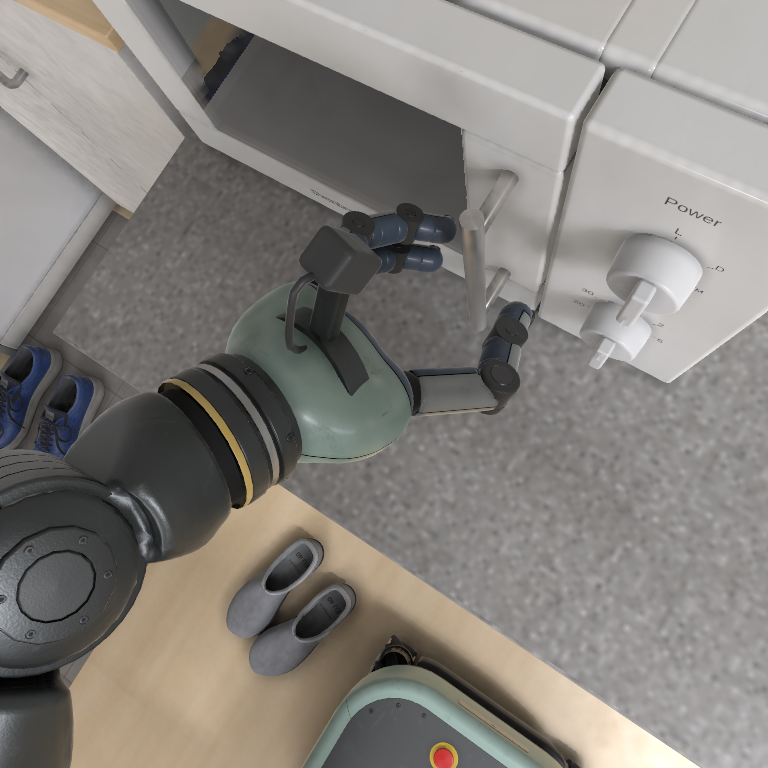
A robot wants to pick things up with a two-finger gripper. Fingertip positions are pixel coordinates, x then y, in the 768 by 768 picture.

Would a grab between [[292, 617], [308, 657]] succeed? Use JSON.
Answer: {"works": true}

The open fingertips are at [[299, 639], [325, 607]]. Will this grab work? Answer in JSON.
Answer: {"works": false, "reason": "too_narrow"}

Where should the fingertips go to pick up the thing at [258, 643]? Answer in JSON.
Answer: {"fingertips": [[296, 612], [314, 651]]}

